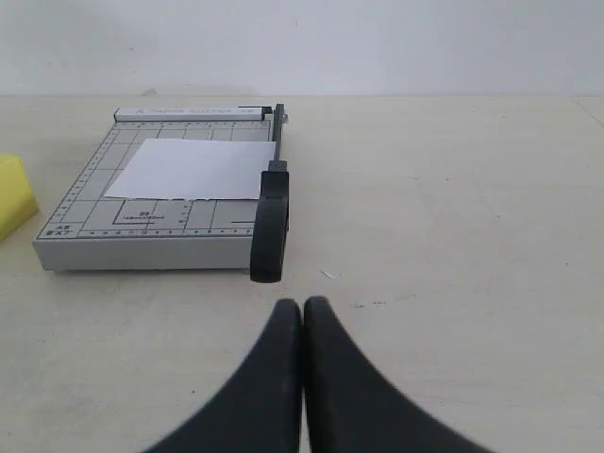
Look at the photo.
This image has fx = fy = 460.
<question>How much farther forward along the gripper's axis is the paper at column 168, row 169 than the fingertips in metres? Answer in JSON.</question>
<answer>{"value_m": 0.322}</answer>
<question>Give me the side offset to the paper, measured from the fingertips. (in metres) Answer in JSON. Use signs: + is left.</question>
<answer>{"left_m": 0.120}</answer>
